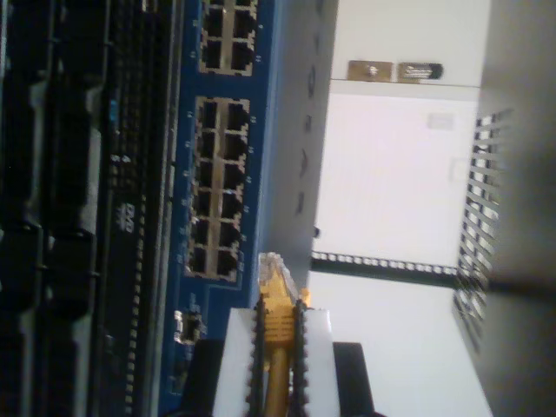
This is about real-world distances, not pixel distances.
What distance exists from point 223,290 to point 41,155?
109mm

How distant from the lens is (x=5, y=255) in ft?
0.874

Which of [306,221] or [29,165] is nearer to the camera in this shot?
[29,165]

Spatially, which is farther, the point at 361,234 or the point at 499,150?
the point at 361,234

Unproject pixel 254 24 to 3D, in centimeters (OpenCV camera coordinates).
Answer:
(-1.4, -8.4, 24.5)

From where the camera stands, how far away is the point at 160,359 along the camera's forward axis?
0.881ft

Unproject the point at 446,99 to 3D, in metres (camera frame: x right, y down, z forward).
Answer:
(0.914, -0.606, 3.011)

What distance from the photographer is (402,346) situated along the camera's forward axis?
2497 millimetres

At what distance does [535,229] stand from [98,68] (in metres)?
0.278

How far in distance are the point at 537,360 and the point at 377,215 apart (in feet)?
9.093

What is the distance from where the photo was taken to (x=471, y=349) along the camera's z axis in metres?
0.499

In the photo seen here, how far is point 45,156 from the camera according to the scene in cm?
25.4

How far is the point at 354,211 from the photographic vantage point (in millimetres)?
3093

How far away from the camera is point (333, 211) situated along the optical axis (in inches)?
123.42

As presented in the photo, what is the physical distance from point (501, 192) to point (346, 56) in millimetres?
2803

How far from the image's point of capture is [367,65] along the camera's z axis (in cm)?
308.0

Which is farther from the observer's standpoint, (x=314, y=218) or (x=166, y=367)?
(x=314, y=218)

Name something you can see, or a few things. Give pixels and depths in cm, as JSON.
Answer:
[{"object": "blue network switch", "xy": [261, 131], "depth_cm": 24.9}]
